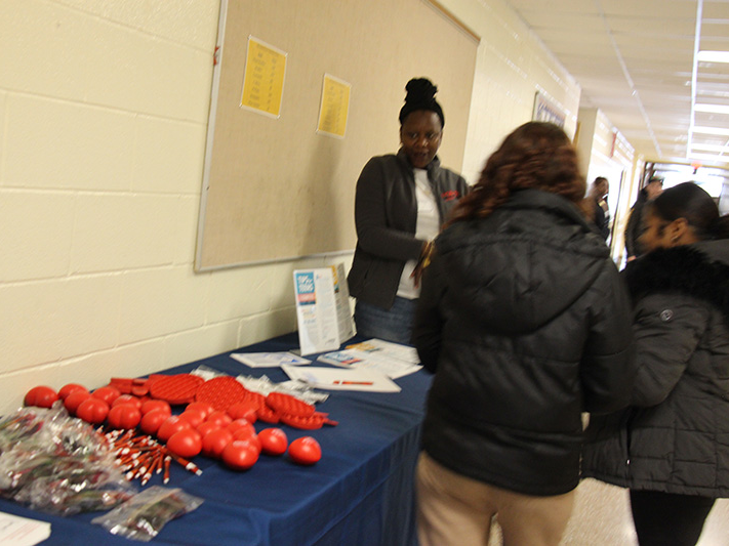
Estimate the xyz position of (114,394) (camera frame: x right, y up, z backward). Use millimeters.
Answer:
(-602, -294, -1570)

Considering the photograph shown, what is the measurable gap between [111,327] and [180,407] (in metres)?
0.32

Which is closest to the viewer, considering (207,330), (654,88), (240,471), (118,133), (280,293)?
(240,471)

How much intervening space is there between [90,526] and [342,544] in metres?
0.62

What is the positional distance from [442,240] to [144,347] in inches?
39.8

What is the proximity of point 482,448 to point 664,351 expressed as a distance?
535 millimetres

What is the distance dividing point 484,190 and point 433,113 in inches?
49.5

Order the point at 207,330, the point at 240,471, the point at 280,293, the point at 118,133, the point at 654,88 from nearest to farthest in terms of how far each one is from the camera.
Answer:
the point at 240,471, the point at 118,133, the point at 207,330, the point at 280,293, the point at 654,88

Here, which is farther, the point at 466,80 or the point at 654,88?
the point at 654,88

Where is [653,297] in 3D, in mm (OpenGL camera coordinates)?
(693, -59, -1592)

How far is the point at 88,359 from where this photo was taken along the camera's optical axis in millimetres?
1719

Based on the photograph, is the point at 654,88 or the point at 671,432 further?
the point at 654,88

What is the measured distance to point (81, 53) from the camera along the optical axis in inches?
60.7

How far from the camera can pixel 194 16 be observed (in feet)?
6.08

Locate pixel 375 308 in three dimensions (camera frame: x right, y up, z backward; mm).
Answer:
(45, -145, -2648)

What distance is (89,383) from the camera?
5.70 feet

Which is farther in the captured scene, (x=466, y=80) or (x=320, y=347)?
(x=466, y=80)

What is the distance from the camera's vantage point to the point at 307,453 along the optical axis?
142 cm

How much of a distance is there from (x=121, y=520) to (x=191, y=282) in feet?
3.48

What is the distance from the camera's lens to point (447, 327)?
4.50 ft

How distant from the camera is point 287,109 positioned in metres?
2.37

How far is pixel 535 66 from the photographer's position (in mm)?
5573

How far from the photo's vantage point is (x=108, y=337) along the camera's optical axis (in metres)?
1.77
